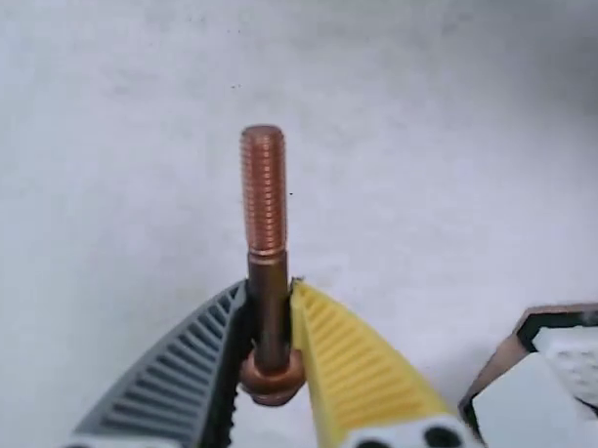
Is the copper bolt at [266, 214] located more distant from the camera compared to pixel [525, 76]?
[a] No
[b] Yes
a
Could you estimate how far pixel [181, 61] is from the camera?
[a] 13 cm
[b] 23 cm
[c] 40 cm
b
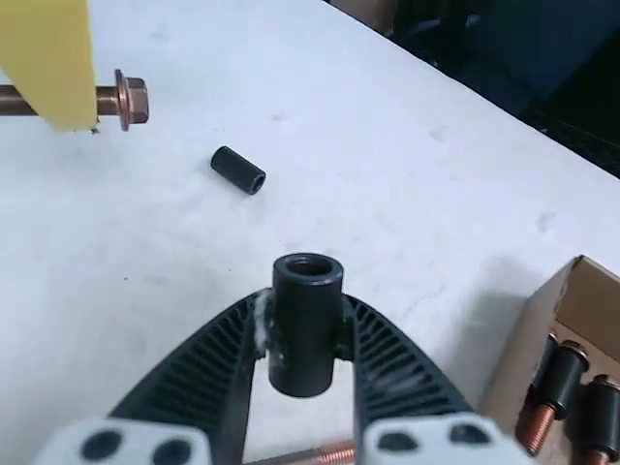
Is the loose sleeve at [239, 169] located more distant from the camera compared to the black sleeve at [307, 325]?
[a] No
[b] Yes
b
Could you estimate how far pixel [194, 325] is from the camera?
[a] 44 cm
[b] 84 cm
[c] 23 cm
c
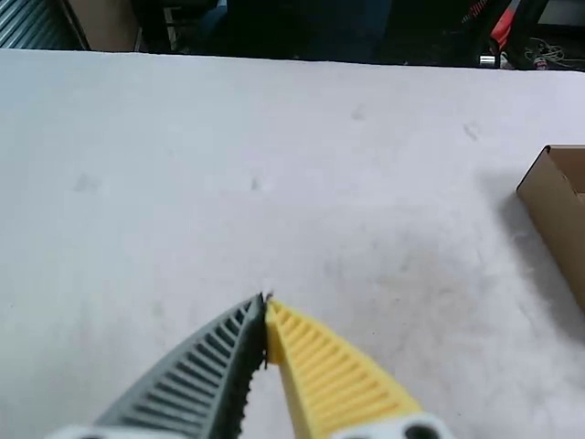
Is pixel [460, 326] located more distant from the camera compared to the worktop at [275, 137]?
[a] No
[b] Yes
a
Could you estimate how far pixel [49, 294] is from the camera?
[a] 78 cm
[b] 17 cm
[c] 47 cm
[d] 28 cm
d
